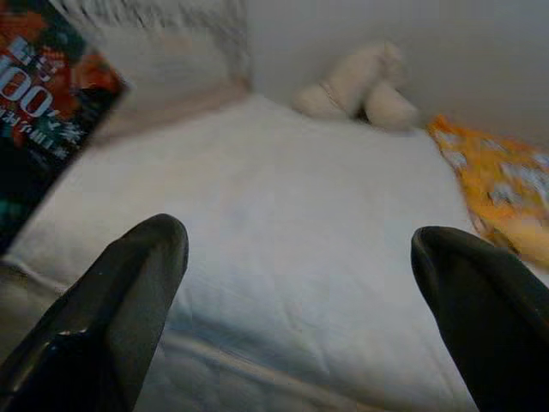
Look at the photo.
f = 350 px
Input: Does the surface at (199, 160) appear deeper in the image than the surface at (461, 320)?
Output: Yes
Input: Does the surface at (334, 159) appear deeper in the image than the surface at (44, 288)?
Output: Yes
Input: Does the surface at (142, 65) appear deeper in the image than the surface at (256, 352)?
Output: Yes
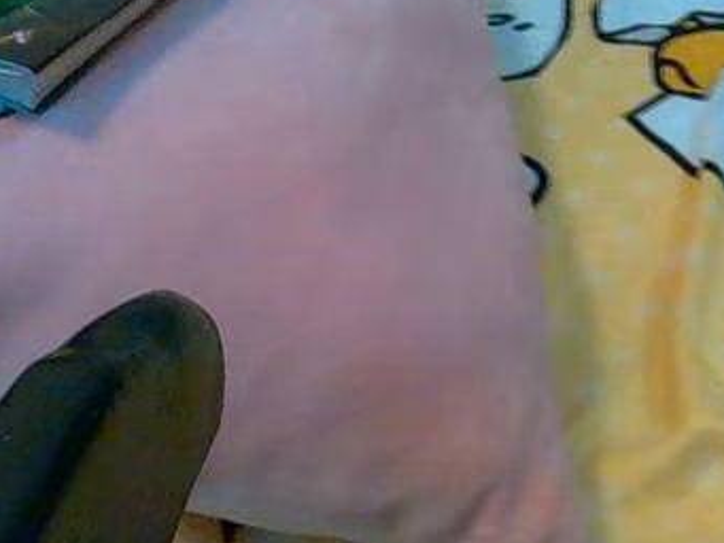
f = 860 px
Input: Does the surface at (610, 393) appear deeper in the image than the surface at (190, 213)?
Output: Yes
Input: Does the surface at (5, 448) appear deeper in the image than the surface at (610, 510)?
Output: No
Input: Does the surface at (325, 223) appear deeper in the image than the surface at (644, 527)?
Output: No
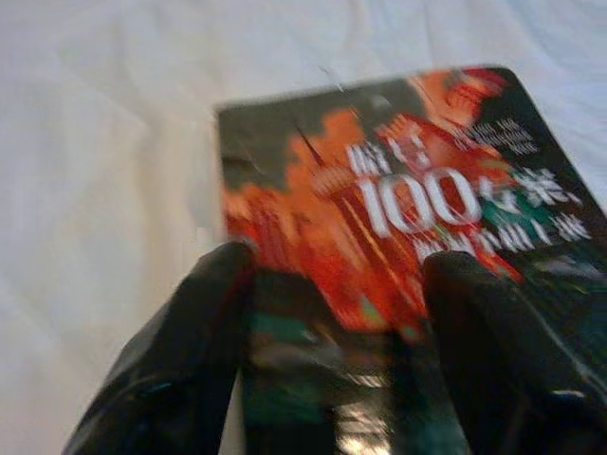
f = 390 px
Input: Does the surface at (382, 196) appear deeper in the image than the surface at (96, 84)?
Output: No
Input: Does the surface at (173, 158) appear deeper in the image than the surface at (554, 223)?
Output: Yes
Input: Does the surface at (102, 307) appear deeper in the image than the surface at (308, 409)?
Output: Yes
